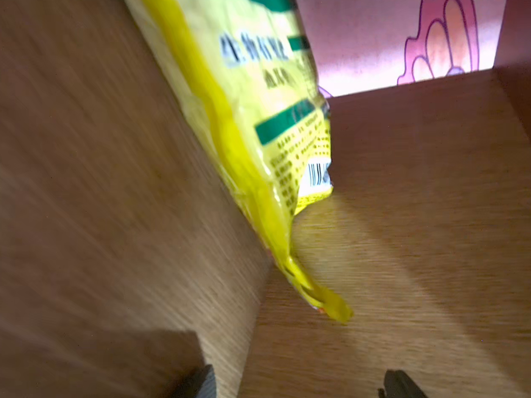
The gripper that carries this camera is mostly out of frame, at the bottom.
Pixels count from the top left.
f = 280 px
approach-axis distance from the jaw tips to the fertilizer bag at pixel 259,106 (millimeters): 26
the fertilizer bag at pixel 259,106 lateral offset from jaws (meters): left by 0.012
